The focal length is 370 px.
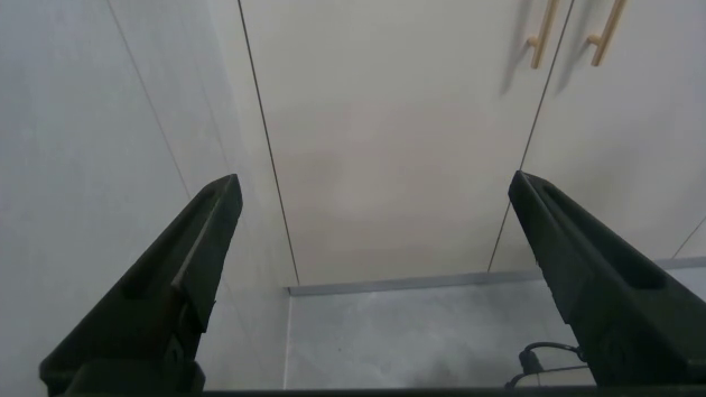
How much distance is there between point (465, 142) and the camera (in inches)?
22.07

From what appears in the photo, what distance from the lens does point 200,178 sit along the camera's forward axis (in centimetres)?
34.2

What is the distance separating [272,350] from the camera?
2.075 ft

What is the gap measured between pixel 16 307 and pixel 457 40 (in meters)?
0.481

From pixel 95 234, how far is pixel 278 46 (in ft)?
1.058

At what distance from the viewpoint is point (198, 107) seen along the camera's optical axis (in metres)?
0.344

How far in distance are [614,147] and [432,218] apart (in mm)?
312

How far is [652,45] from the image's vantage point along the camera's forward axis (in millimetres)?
485

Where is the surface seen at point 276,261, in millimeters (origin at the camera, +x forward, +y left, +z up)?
(685, 144, -119)

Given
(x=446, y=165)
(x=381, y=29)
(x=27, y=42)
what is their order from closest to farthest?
(x=27, y=42) → (x=381, y=29) → (x=446, y=165)

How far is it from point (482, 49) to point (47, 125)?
1.513ft

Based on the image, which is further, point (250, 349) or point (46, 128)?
point (250, 349)

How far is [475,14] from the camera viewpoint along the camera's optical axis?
1.446 ft

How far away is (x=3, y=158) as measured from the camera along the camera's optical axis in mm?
146

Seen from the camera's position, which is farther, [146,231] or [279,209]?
[279,209]

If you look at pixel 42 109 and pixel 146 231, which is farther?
pixel 146 231

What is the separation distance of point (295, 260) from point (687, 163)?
709 mm

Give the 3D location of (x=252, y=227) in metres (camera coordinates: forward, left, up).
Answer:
(0.539, 0.148, -0.042)

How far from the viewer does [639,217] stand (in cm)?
69.4

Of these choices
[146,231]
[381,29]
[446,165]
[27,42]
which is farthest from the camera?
[446,165]

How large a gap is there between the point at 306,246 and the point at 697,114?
0.663 meters

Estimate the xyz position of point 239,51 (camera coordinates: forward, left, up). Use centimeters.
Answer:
(44.0, 13.7, 17.8)

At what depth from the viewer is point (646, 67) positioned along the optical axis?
504mm
